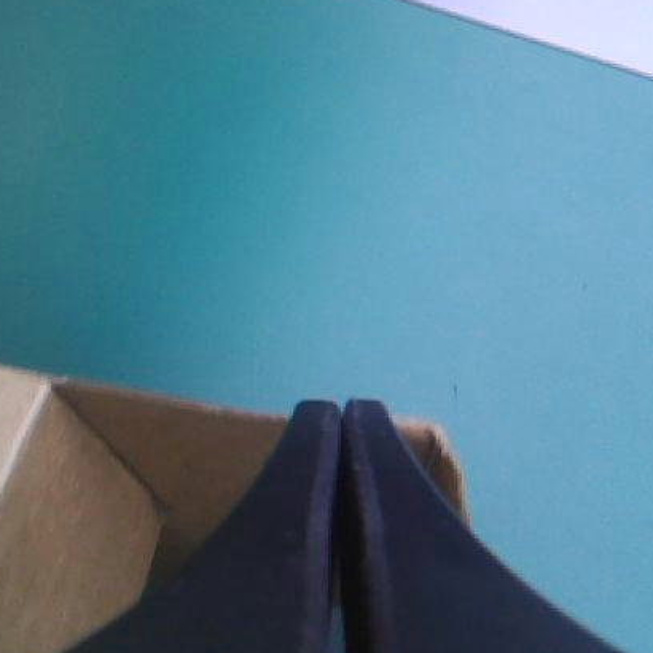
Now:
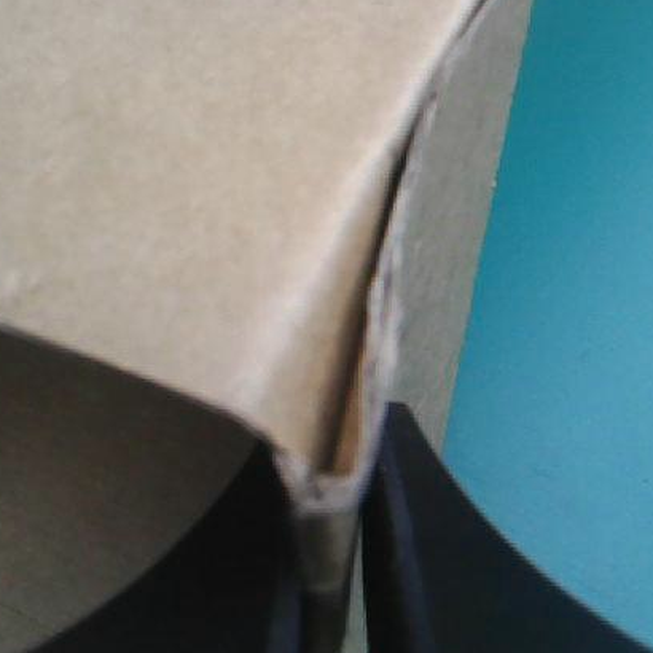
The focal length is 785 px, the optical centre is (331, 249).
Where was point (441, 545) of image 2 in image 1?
on the gripper
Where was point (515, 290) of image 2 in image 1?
[151, 320]
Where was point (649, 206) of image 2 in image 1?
[235, 223]
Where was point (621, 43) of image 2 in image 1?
[195, 84]
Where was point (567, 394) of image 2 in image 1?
[202, 388]
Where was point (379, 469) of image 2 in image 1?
on the gripper
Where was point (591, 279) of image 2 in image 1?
[204, 294]
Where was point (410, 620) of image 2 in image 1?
on the gripper
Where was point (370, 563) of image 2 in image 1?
on the gripper
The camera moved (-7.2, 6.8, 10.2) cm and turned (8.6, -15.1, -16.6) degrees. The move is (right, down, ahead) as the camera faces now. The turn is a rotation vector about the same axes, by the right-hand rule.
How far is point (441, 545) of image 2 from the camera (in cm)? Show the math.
In image 1: it moves with the camera, so can't triangulate
Depth by eye ≈ 8.0 cm
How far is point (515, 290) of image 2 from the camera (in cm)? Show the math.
In image 1: (151, 320)
Lens distortion: small
Without the rotation = (151, 320) rotated by (-8.6, 15.1, 16.6) degrees = (327, 412)
Disparity in x = 327 - 515 = -188 px
Pixels from centre = 327 - 331 = -4 px
Depth = (focal length * move right - pixels from centre * move ahead) / disparity = (785 * (-7.2) - (-4) * 10.2) / (-188) = (-5652 - (-40.8)) / (-188) = -5611.2 / (-188) = 29.8 cm
